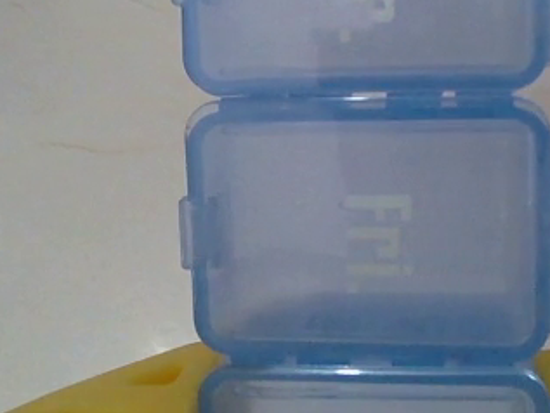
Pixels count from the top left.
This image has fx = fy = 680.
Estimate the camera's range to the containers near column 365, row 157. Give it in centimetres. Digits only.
6.9

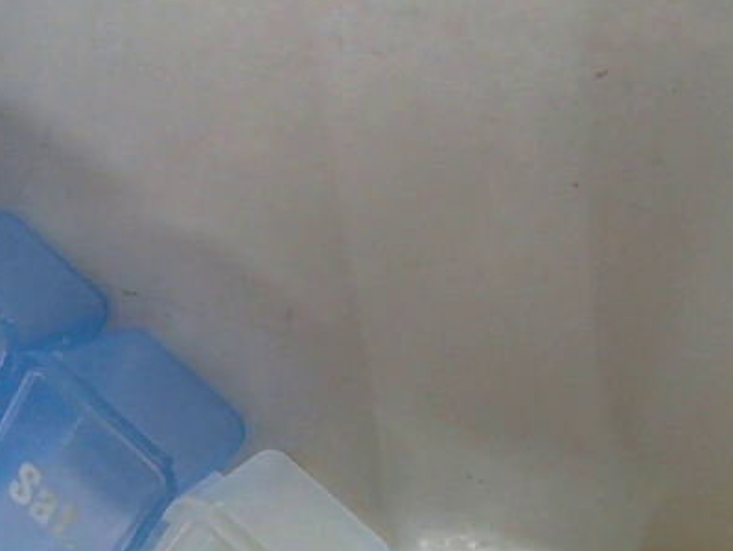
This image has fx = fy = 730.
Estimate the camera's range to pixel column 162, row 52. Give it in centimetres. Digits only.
10.5

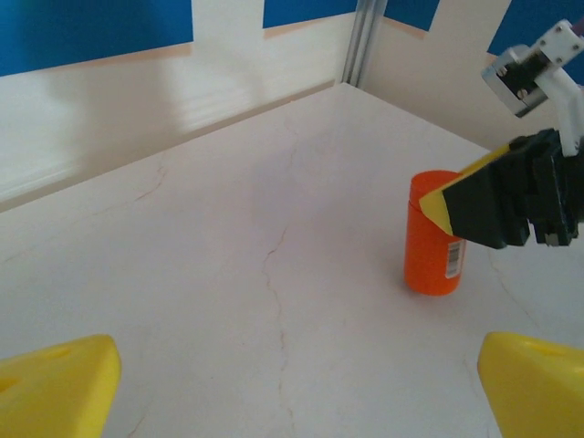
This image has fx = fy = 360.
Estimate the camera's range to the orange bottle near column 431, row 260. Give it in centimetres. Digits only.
31.9

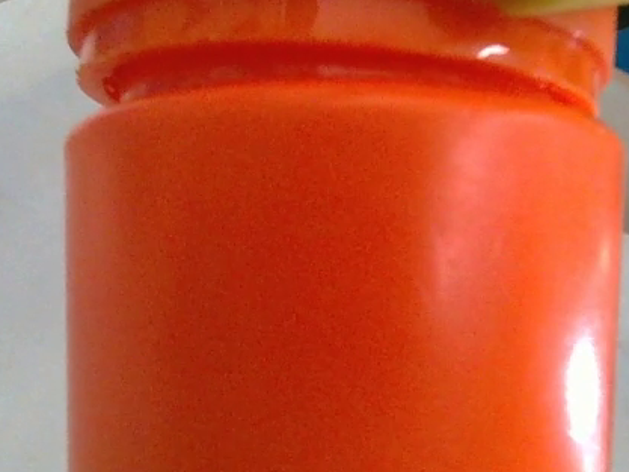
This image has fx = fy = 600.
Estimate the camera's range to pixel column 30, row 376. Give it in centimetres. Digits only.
30.1

